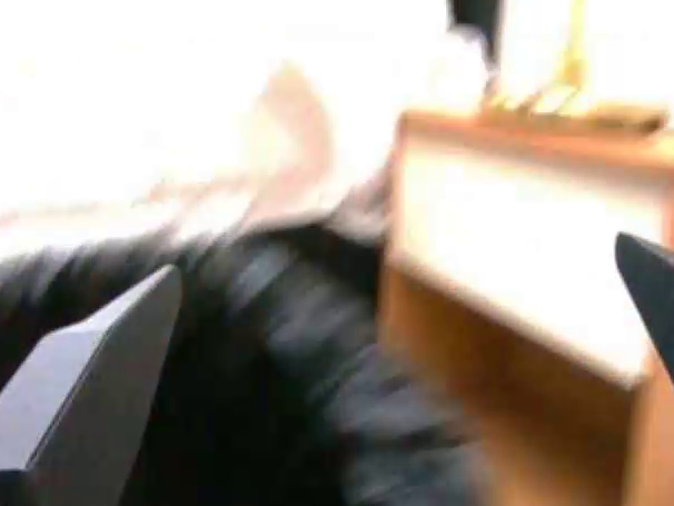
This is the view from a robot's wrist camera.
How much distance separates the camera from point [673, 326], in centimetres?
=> 10.7
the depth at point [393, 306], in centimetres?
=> 81.0
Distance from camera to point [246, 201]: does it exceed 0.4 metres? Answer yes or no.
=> yes
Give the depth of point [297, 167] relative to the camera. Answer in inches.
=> 27.2
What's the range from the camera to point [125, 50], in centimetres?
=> 58.3
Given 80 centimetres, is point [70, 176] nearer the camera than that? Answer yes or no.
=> yes
